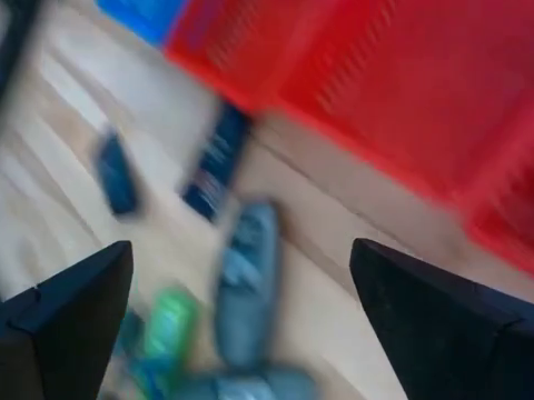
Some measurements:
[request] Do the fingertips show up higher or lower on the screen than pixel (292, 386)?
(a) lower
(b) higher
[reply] b
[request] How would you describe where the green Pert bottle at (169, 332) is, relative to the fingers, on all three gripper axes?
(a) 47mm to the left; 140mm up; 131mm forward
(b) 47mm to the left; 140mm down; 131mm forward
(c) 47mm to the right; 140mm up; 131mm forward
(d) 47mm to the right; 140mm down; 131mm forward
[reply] b
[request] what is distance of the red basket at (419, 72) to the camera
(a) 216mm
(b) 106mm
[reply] a
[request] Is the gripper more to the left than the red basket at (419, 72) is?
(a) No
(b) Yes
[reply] b
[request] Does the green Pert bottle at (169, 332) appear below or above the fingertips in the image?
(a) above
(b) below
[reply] b
